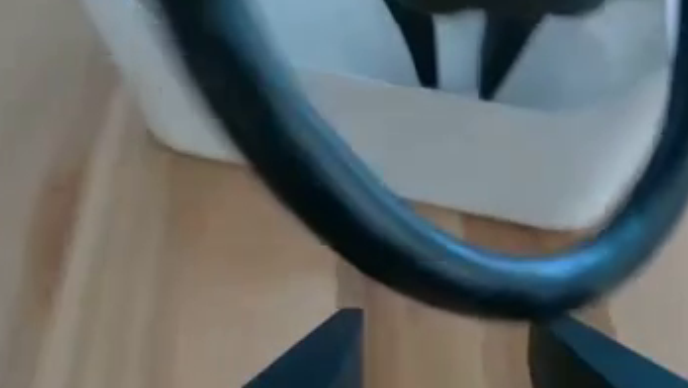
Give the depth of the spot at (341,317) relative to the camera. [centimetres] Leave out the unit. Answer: 10.0
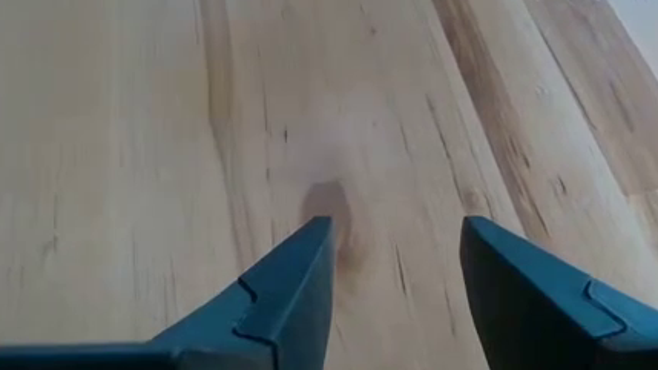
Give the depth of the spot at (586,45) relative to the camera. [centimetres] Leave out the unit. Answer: 21.0
